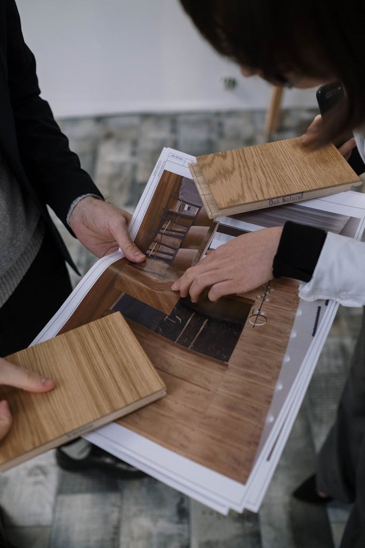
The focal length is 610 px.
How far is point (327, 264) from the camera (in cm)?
75.4
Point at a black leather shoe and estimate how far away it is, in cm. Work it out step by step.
Location: (98, 463)
Edges: (55, 458), (144, 473)
Span in pixels = sqrt((144 - 55)**2 + (473 - 458)**2) = 90 px
True span ~ 18.3 cm
Depth = focal length * true span / span in pixels = 610 * 18.3 / 90 = 124.0 cm
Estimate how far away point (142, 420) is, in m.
0.72
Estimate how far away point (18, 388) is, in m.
0.72
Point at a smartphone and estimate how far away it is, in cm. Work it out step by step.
Location: (329, 96)
Edges: (319, 111), (340, 83)
Span in pixels = sqrt((340 - 319)**2 + (111 - 83)**2) = 35 px
True span ~ 4.7 cm
Depth = focal length * true span / span in pixels = 610 * 4.7 / 35 = 81.9 cm
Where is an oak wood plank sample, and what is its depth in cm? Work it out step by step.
Location: (268, 175)
Edges: (196, 183), (350, 167)
Span in pixels = sqrt((350 - 196)**2 + (183 - 167)**2) = 155 px
True span ~ 21.9 cm
Depth = focal length * true span / span in pixels = 610 * 21.9 / 155 = 86.2 cm
